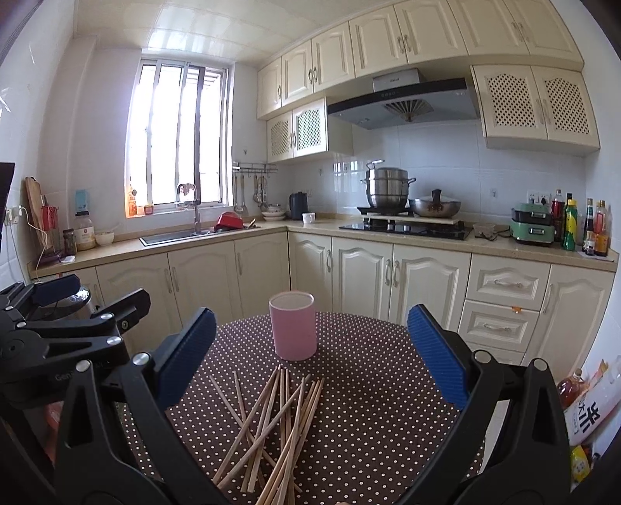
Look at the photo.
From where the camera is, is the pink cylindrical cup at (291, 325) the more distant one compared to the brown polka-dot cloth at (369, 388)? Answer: Yes
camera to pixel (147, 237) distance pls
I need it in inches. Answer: Estimated at 53.0 in.
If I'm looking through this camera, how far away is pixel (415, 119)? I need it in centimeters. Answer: About 137.4 cm.
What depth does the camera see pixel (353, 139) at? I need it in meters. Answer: I'd say 1.875 m.
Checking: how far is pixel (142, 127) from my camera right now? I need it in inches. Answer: 54.4 in.
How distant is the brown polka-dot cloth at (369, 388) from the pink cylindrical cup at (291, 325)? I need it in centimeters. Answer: Approximately 16.5 cm.
